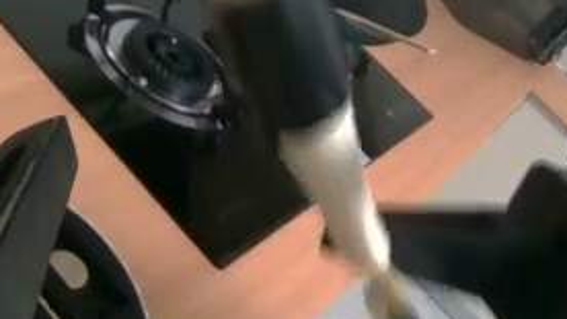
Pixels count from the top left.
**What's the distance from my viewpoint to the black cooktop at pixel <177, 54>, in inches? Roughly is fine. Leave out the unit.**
28

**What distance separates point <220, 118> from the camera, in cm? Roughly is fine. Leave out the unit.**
72

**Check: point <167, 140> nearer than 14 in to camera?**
No.

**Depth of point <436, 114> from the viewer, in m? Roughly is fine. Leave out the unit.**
1.12

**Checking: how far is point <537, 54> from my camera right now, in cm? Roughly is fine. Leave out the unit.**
168

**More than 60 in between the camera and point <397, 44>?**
No.

